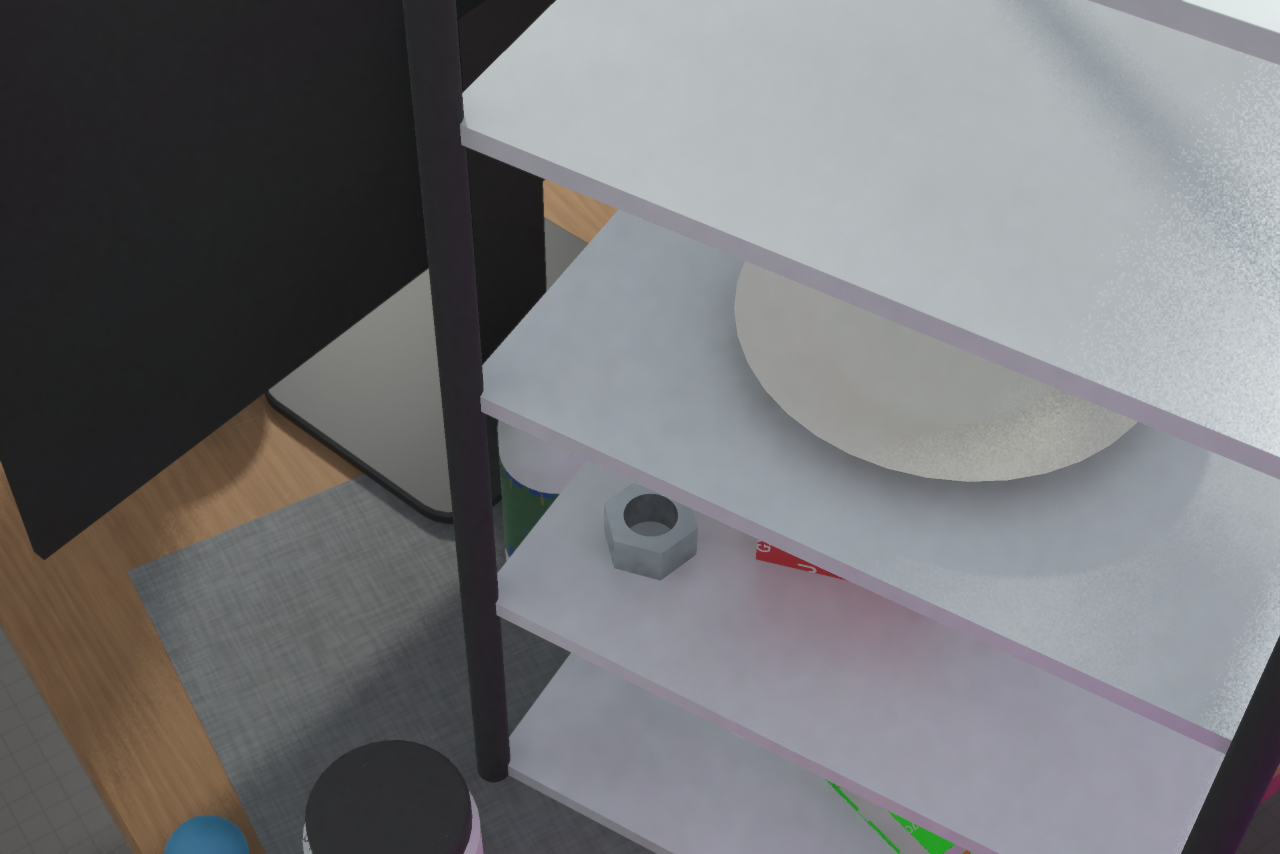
What is the depth value of the monitor @ (234,241)?
(a) 165 centimetres (b) 52 centimetres (c) 93 centimetres
=> (c) 93 centimetres
camera to the nut @ (647,549) distance pls
(a) 10 centimetres (b) 86 centimetres (c) 20 centimetres (d) 42 centimetres
=> (b) 86 centimetres
In terms of depth, which comes first from the camera: pixel (50,845) or pixel (298,288)?
(a) pixel (298,288) (b) pixel (50,845)
=> (a) pixel (298,288)
Find the distance between pixel (327,369) and the camera.
(a) 115 centimetres (b) 53 centimetres
=> (a) 115 centimetres
Identify whichever of pixel (429,383) and pixel (84,850) lies farther from the camera.
(a) pixel (429,383) (b) pixel (84,850)
=> (b) pixel (84,850)
Say the depth of pixel (263,678).
(a) 72 centimetres (b) 102 centimetres
=> (b) 102 centimetres
Tell me the distance from the camera to pixel (1147,264).
(a) 95 centimetres (b) 62 centimetres
=> (b) 62 centimetres
